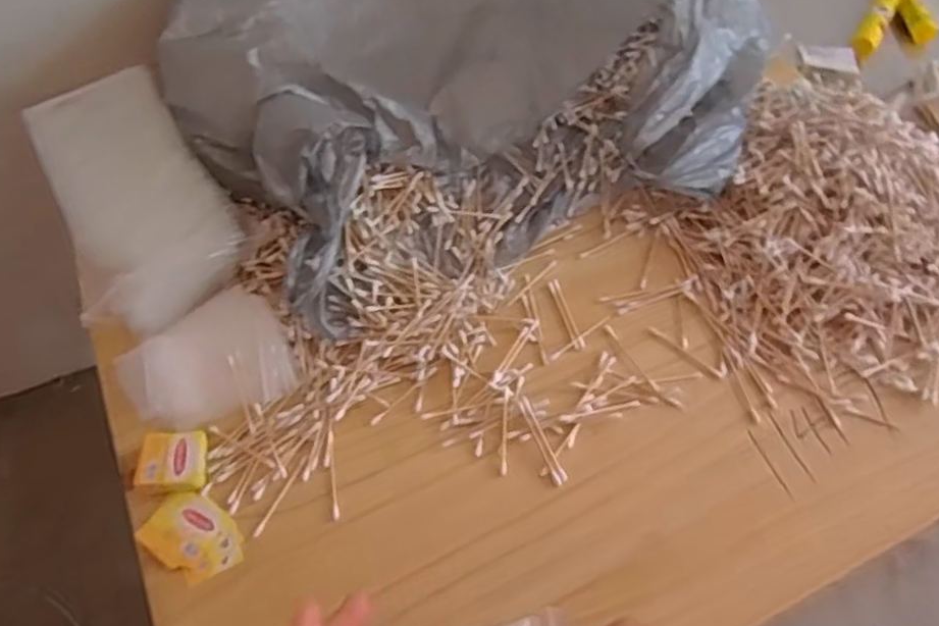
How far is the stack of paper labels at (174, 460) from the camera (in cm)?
58.1
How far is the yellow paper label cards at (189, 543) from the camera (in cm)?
56.3
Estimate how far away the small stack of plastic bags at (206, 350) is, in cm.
63.0
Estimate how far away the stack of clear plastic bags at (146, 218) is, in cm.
68.8
